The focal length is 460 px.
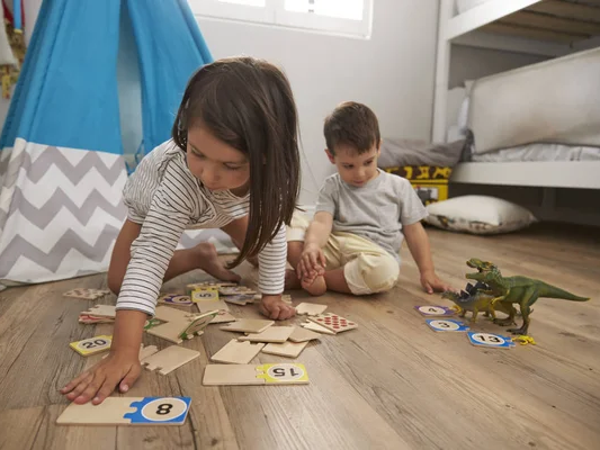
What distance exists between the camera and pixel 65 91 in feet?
4.12

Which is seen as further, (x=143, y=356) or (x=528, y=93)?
(x=528, y=93)

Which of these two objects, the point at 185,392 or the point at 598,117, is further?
the point at 598,117

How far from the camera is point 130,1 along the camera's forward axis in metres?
1.44

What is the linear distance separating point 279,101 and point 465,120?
1939 mm

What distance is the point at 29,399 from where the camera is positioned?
0.55 meters

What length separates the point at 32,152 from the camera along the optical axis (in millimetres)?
1157

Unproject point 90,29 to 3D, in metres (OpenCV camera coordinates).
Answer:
(-0.62, -0.58, 1.33)

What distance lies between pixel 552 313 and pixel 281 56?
1.72 metres

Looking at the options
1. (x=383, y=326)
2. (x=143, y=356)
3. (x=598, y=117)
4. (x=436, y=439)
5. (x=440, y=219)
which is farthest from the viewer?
(x=440, y=219)

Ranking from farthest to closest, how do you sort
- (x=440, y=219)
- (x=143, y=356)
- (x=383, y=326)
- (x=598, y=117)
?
1. (x=440, y=219)
2. (x=598, y=117)
3. (x=383, y=326)
4. (x=143, y=356)

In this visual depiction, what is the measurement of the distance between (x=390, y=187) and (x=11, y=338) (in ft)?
2.92

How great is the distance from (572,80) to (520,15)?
50 cm

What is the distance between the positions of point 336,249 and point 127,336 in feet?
2.13

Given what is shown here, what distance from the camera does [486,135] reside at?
2181 millimetres

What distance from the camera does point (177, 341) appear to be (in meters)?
0.75

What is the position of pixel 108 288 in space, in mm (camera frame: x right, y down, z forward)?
(-452, 150, 1063)

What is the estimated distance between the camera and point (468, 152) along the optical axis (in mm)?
2328

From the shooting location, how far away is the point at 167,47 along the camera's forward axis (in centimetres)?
150

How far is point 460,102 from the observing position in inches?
97.9

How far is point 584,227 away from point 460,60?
42.7 inches

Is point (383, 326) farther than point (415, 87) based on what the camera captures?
No

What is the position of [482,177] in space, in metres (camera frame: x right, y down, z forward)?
(0.88, -0.23, 2.22)
